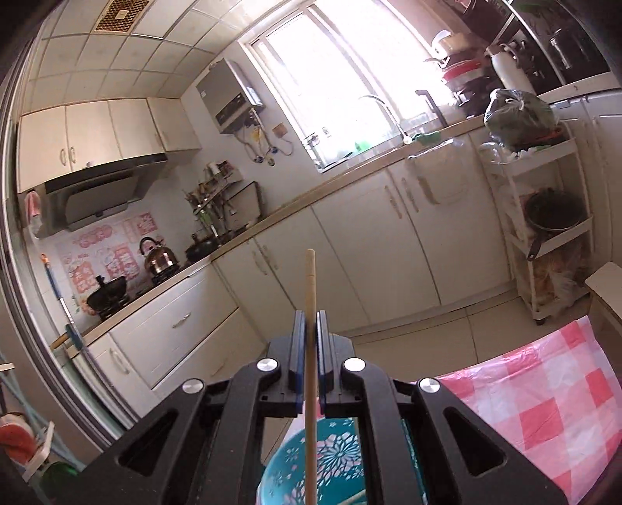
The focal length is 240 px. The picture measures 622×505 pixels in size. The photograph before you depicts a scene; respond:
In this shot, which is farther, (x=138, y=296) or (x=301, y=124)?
(x=301, y=124)

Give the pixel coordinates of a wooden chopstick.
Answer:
(310, 295)

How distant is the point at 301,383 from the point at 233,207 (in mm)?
1755

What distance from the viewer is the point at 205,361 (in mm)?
1104

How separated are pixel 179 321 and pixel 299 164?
3.962 feet

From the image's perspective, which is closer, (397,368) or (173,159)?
(397,368)

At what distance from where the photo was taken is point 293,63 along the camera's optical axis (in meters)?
1.260

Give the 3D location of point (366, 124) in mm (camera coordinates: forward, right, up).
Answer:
(1295, 347, 848)

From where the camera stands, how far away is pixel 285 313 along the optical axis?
1332 millimetres

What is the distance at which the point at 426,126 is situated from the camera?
109.9 cm

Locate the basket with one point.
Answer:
(331, 470)

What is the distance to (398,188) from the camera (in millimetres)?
849

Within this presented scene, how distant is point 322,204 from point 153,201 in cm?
149.8

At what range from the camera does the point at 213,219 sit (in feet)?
5.699

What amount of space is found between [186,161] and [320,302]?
5.432 ft

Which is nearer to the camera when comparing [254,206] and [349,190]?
[349,190]

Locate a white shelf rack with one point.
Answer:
[558, 243]

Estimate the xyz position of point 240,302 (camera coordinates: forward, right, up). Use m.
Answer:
(1.433, -0.444, -0.262)

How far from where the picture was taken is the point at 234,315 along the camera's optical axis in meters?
1.385

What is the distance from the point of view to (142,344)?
854 mm
